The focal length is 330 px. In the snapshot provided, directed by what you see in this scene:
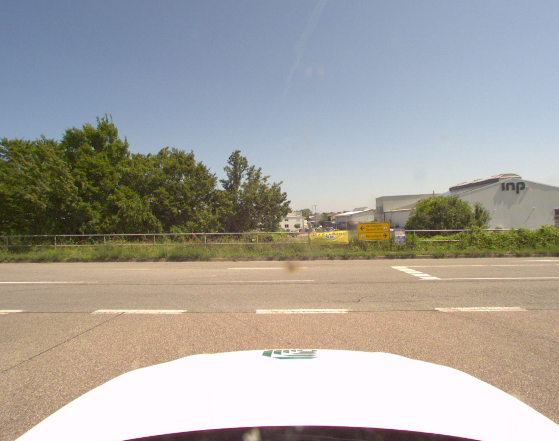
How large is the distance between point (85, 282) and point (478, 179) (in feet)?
217

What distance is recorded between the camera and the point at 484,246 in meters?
18.3

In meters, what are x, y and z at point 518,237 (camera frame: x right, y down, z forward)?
(13.31, 0.91, 18.42)

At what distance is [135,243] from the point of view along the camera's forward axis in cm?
2016

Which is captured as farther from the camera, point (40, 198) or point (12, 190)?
point (12, 190)

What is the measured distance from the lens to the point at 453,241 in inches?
753

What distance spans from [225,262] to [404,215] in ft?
158

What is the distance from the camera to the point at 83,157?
2202 cm

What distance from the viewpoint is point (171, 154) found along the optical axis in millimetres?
24006

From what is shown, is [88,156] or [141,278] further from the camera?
[88,156]

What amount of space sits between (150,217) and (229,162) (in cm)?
622

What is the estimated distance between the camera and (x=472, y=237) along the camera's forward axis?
18.6 m

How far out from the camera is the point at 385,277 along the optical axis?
951 centimetres

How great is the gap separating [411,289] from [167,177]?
18386 mm

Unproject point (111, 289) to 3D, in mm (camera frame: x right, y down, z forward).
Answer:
(-4157, 1682, 8321)

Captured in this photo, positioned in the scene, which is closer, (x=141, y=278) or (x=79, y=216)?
(x=141, y=278)

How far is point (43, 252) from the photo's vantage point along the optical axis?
20.0m

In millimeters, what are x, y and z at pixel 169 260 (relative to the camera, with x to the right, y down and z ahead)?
(-5349, 1914, 16397)

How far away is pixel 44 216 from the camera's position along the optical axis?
21825 mm

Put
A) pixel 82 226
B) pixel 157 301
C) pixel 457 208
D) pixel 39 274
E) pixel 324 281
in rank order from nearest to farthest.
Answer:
pixel 157 301 < pixel 324 281 < pixel 39 274 < pixel 82 226 < pixel 457 208

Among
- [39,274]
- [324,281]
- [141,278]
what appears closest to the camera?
[324,281]

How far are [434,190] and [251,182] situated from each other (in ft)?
154

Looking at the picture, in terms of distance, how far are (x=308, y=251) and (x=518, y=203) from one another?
4704 centimetres
